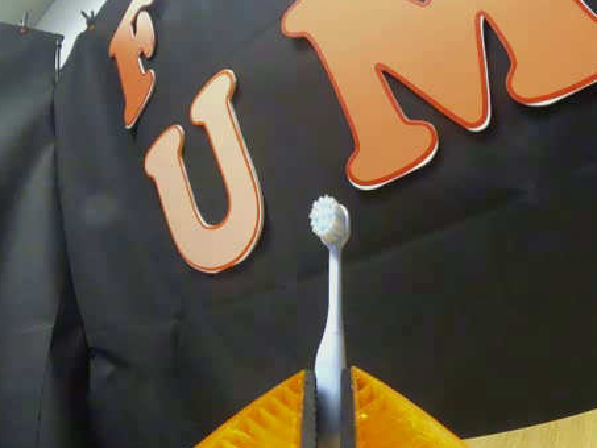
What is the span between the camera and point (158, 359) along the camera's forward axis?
0.781m

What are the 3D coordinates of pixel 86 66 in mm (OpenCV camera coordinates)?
(-589, -472, 985)

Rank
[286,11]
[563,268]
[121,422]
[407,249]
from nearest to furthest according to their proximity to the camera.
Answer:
[563,268]
[407,249]
[286,11]
[121,422]

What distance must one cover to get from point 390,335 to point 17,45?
129.5 centimetres

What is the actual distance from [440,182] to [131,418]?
829mm

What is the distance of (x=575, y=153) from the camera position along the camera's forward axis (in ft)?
1.098

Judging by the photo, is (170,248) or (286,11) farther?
(170,248)

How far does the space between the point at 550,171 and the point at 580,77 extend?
0.364 ft

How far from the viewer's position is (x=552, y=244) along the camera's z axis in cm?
36.0

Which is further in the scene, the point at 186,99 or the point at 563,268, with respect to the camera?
the point at 186,99

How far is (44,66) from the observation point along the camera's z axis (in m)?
1.016

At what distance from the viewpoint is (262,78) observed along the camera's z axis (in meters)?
0.570

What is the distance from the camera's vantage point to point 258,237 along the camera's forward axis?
2.001ft

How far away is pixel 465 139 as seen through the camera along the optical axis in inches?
15.85

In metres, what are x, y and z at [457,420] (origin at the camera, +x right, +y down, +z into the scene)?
(0.184, 0.272, 0.433)

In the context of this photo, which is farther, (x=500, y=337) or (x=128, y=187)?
(x=128, y=187)

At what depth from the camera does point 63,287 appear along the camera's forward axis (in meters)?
0.870

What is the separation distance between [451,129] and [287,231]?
264 millimetres

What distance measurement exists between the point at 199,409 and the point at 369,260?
0.506m

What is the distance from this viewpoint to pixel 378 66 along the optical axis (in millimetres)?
447

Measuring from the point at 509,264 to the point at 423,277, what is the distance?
9.8 cm

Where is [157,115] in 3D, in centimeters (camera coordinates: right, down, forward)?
(-27.8, -23.5, 77.2)

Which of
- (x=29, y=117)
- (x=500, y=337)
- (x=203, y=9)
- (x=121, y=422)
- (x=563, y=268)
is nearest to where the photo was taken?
(x=563, y=268)
